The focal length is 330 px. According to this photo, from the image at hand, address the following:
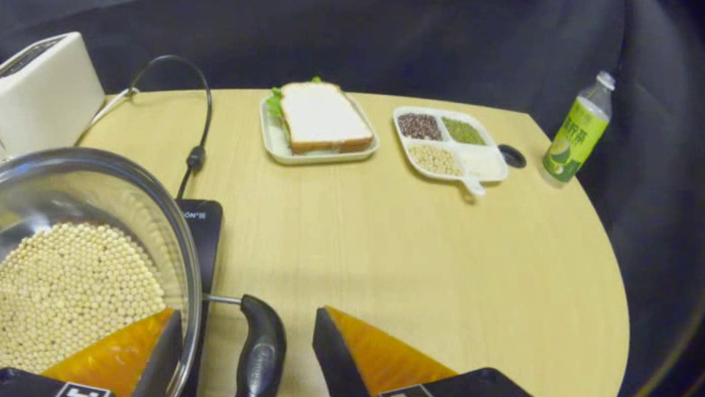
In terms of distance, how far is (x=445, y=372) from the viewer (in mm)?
94

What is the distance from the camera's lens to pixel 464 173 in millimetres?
417

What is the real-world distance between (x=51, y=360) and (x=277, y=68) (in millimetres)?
619

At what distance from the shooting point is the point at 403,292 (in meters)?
0.307

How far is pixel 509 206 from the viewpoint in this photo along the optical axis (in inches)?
16.30

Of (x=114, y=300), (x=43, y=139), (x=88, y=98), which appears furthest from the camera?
(x=88, y=98)

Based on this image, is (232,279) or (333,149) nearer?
(232,279)

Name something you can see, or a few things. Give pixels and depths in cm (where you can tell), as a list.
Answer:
- sandwich plate (315, 119): 40.5 cm
- pot (43, 203): 17.8 cm
- green bottle (571, 126)
- cable (195, 160)
- cooktop (200, 223): 25.1 cm
- divided tray (445, 143): 45.5 cm

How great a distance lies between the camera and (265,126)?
1.378 ft

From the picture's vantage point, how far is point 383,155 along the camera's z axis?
17.30 inches

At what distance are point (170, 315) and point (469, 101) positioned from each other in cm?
77.7

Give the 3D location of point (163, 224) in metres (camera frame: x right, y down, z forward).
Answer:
(-0.116, 0.019, 0.176)

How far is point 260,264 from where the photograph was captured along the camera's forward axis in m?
0.297

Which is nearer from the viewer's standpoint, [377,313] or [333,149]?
[377,313]

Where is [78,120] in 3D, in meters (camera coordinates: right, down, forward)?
(-0.392, -0.135, 0.336)

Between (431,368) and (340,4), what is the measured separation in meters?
0.608

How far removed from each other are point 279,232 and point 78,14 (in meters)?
0.590

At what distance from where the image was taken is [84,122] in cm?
35.3
